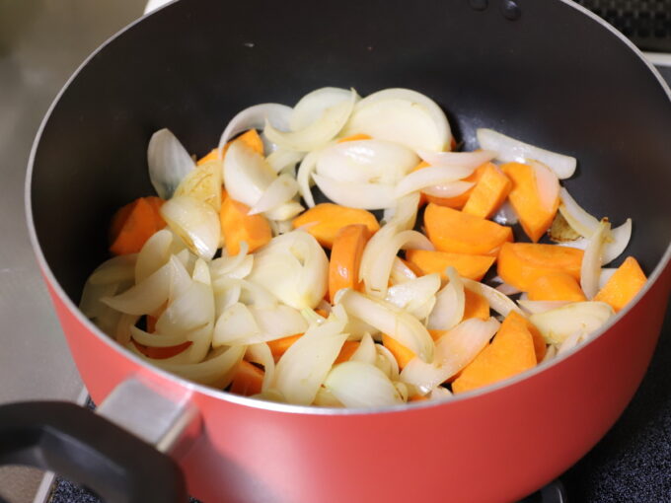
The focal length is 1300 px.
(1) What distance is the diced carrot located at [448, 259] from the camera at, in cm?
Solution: Approx. 45.3 cm
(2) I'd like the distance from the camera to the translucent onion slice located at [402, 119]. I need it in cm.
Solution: Approx. 48.2 cm
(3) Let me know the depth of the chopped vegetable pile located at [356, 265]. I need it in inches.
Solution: Approx. 17.4 in
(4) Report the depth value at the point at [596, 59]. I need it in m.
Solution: Approx. 0.448 m
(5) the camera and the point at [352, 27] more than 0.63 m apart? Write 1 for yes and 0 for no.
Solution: 0
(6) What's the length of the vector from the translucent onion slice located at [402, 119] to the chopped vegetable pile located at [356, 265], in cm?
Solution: Approx. 6.8 cm
